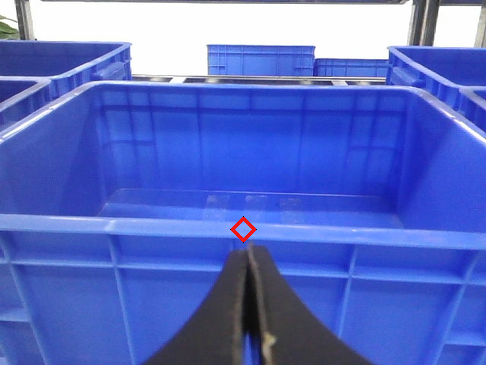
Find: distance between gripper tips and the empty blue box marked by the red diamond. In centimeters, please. I estimate 9.8 cm.
